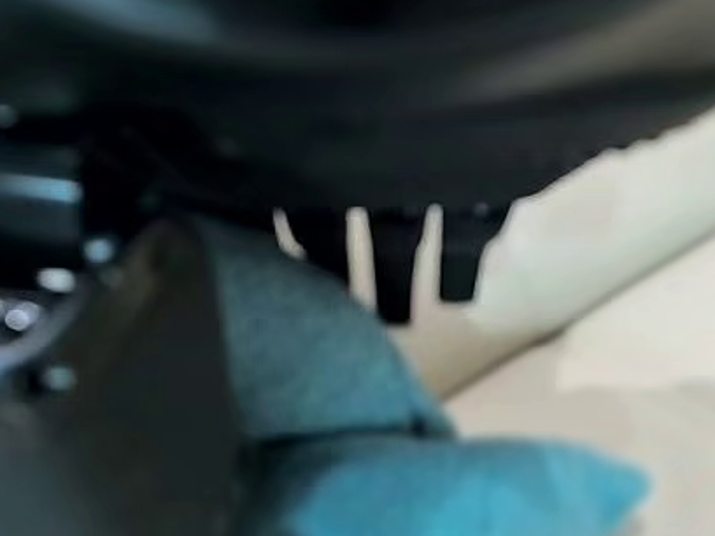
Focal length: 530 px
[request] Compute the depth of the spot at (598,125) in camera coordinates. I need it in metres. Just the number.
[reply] 0.061
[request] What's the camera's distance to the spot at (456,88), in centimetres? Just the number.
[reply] 5.6
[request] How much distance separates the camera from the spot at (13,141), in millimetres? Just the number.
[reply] 65
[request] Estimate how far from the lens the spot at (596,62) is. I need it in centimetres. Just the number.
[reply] 5.4
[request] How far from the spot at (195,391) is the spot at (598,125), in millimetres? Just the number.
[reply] 68
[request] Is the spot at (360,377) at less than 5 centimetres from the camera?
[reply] No
